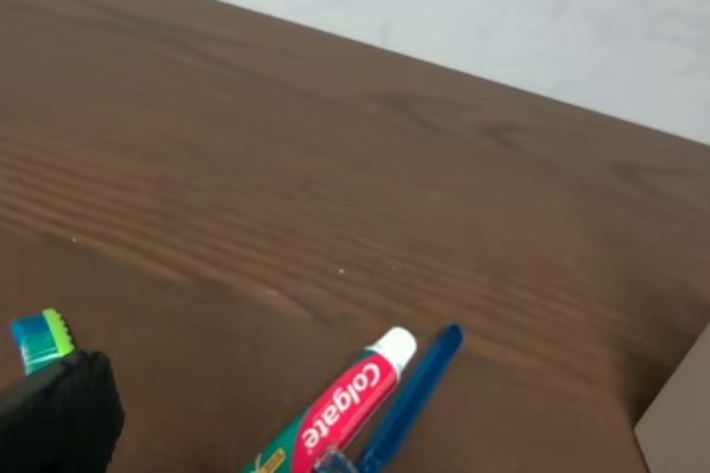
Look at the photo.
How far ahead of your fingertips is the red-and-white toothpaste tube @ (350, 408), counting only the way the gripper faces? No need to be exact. Approximately 12 centimetres
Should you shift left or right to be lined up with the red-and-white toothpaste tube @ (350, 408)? Left
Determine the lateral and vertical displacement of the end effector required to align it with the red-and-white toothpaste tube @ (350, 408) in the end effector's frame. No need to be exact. 2 centimetres left, then 14 centimetres down
